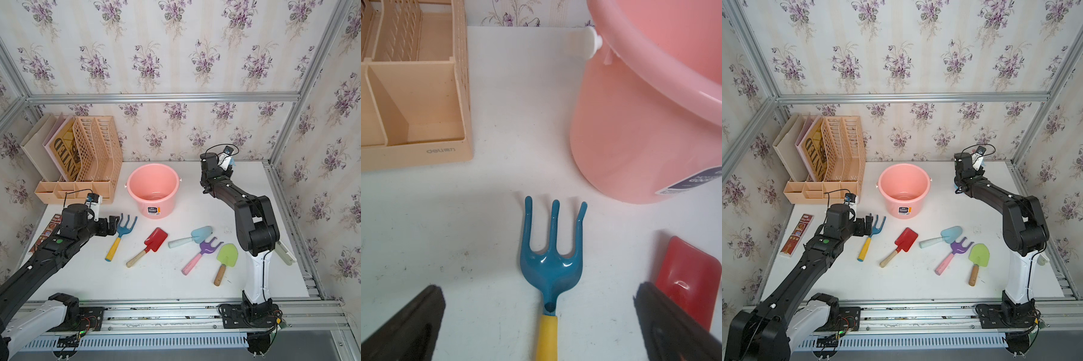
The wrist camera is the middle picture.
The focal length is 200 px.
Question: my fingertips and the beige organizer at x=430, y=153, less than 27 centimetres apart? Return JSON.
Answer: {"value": true}

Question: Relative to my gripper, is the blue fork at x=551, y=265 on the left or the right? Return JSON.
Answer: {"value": "right"}

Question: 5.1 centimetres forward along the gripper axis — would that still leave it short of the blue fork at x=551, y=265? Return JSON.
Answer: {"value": true}

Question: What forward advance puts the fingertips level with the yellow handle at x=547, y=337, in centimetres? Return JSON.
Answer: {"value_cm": 4.4}

